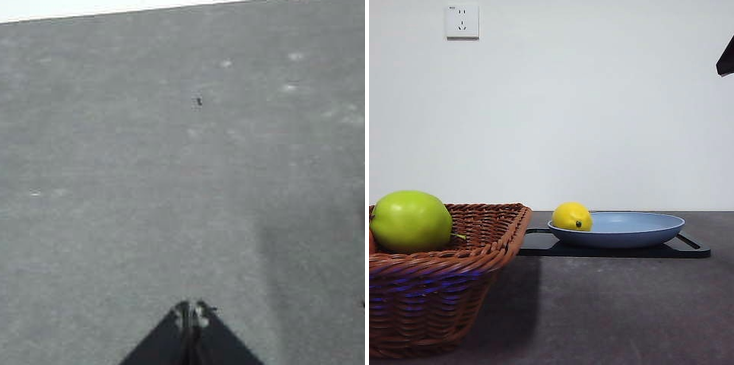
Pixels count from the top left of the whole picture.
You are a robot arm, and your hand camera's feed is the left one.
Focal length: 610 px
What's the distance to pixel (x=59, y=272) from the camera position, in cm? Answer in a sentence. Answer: The range from the camera to pixel (x=59, y=272) is 33.4 cm.
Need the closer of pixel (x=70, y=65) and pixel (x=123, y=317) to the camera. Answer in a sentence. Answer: Of pixel (x=70, y=65) and pixel (x=123, y=317), nearest the camera position is pixel (x=123, y=317).
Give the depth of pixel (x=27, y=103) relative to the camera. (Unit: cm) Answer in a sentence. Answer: The distance from the camera to pixel (x=27, y=103) is 53.7 cm.
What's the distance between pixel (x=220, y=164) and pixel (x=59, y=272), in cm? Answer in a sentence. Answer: The 3D distance between pixel (x=220, y=164) and pixel (x=59, y=272) comes to 13.9 cm.
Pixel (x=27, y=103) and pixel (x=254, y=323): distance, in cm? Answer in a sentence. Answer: The estimated distance from pixel (x=254, y=323) to pixel (x=27, y=103) is 33.0 cm.
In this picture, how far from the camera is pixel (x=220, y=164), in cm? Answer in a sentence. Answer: The depth at pixel (x=220, y=164) is 41.7 cm.
